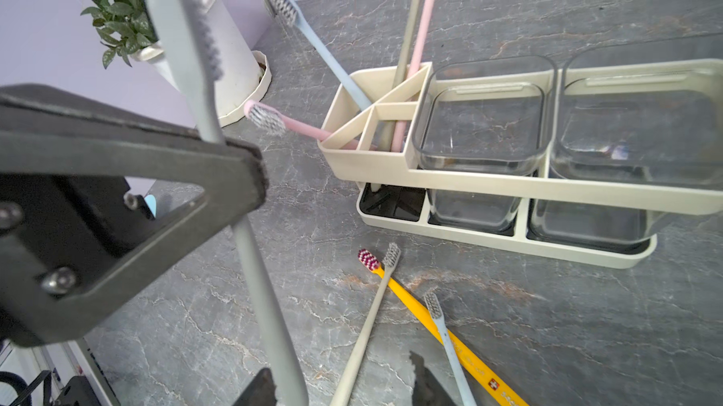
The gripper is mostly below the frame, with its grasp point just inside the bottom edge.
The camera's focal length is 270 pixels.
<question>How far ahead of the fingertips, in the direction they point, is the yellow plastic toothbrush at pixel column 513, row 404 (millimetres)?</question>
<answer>54</answer>
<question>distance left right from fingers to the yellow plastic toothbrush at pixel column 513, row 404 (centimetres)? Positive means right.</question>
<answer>11.7</answer>
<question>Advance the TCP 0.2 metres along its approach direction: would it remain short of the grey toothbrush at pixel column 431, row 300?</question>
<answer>No.</answer>
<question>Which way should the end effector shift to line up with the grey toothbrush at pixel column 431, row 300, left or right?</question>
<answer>right</answer>
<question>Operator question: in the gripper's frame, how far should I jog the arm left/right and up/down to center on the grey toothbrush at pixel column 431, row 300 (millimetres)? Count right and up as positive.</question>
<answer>(75, -62)</answer>
